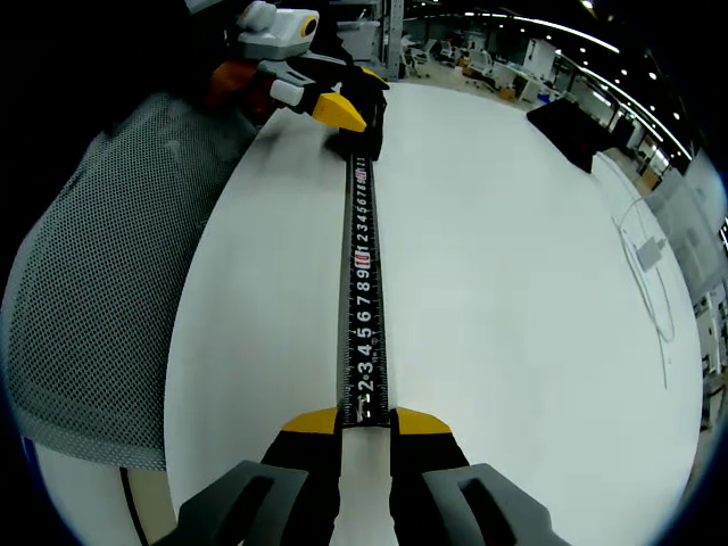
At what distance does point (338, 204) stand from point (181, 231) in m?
0.160

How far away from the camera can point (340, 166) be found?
0.720 feet

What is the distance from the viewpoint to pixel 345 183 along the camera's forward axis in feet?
0.674

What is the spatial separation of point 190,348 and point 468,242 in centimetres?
22.7

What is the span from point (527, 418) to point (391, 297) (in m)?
0.128

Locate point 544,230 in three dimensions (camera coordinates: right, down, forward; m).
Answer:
(0.176, -0.058, 0.188)

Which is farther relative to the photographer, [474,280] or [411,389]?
[474,280]

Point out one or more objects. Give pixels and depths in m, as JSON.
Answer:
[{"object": "blade", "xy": [364, 261], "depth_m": 0.161}]

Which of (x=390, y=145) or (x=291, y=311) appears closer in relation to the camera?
(x=291, y=311)

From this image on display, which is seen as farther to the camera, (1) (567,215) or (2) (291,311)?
(1) (567,215)

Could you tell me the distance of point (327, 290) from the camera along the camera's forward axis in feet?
0.519

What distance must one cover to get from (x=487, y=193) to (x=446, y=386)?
0.184m

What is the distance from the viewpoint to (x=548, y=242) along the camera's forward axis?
0.595 ft

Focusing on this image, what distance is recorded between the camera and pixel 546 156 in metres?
0.260

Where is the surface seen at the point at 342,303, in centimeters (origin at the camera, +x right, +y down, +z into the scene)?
(-1.5, 0.9, 15.0)

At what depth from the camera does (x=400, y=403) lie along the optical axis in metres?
0.127

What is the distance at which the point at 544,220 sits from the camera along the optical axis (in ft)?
0.637

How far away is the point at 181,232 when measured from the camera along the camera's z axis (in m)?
0.181
